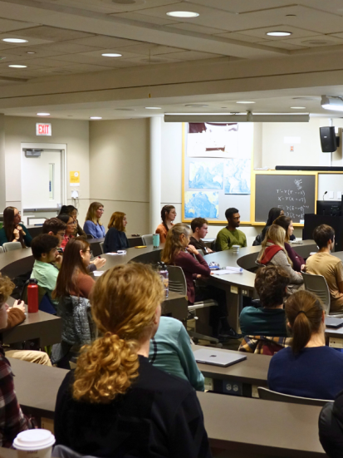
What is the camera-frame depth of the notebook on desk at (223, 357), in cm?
342.2
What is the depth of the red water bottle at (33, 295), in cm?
452.7
